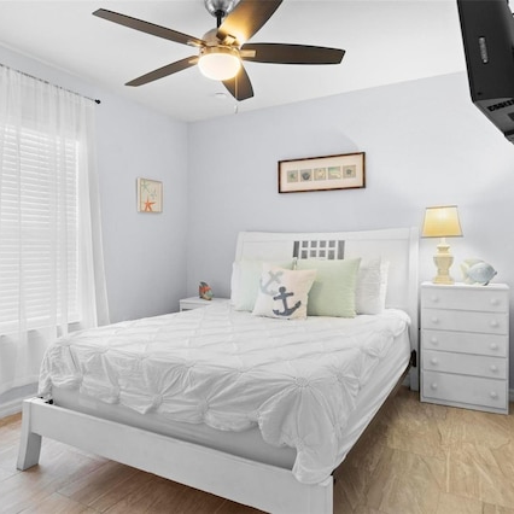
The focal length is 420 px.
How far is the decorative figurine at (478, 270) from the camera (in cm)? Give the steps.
Endpoints: (461, 272), (497, 272)
Real size ~ 26.0 cm
Size in pixels = 497 - 461 = 36 px
Distance from the camera = focal length * real size / size in pixels = 420 * 26.0 / 36 = 303.3 cm
